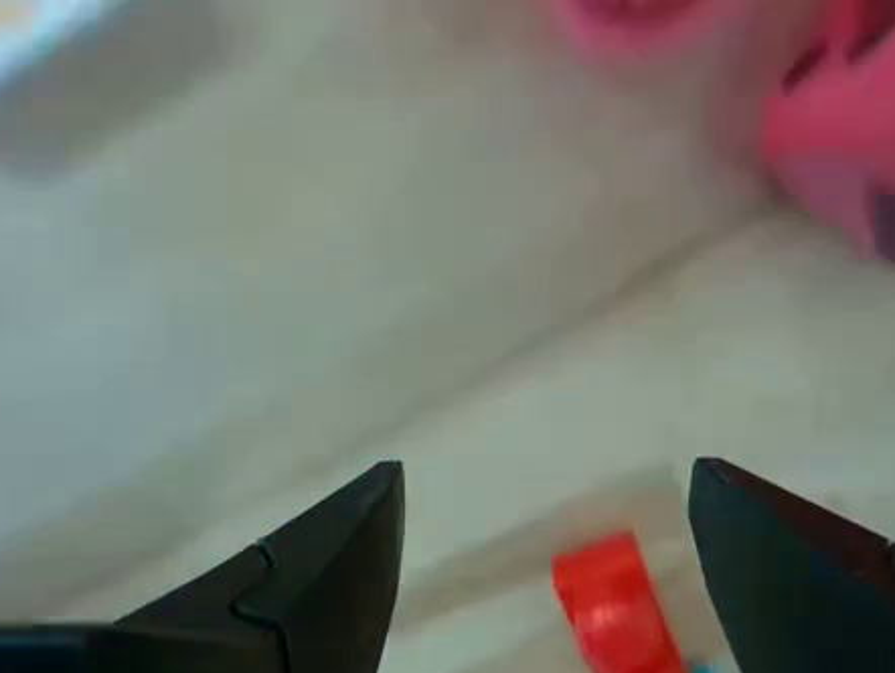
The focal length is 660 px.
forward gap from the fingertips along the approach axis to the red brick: 7.2 cm
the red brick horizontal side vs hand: right
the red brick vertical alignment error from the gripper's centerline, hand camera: 8.6 cm down
